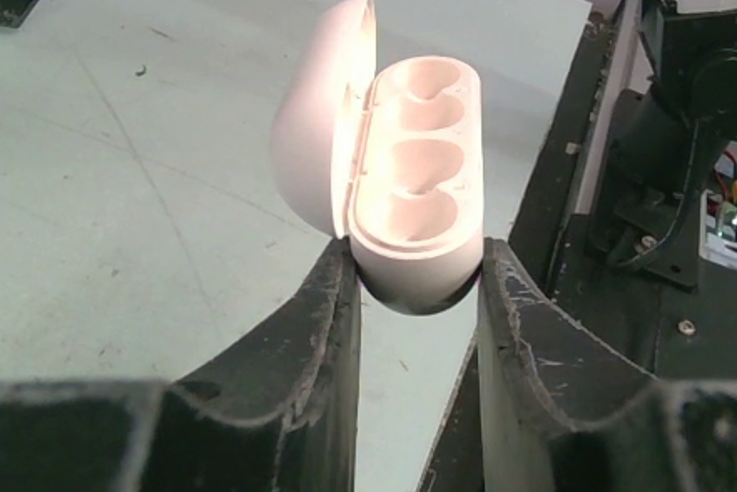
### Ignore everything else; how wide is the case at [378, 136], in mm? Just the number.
41

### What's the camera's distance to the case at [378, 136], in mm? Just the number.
140

